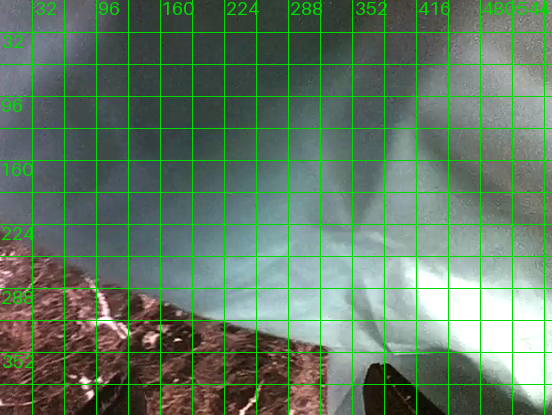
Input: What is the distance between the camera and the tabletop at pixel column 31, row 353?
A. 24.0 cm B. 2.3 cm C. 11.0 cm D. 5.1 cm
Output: A. 24.0 cm
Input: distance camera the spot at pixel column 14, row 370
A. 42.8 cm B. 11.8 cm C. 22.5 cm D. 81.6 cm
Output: C. 22.5 cm
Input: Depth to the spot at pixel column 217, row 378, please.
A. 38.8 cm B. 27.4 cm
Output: B. 27.4 cm
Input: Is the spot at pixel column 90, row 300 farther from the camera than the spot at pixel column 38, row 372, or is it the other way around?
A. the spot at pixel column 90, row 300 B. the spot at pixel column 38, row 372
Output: A. the spot at pixel column 90, row 300
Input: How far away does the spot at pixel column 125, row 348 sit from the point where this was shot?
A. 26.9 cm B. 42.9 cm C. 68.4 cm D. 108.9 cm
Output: A. 26.9 cm
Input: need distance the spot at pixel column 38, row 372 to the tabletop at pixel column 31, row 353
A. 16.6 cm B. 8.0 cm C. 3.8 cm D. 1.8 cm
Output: D. 1.8 cm
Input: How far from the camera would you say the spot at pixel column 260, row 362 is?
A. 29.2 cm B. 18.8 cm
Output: A. 29.2 cm
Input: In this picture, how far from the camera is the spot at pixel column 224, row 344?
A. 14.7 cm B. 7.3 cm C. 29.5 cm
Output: C. 29.5 cm
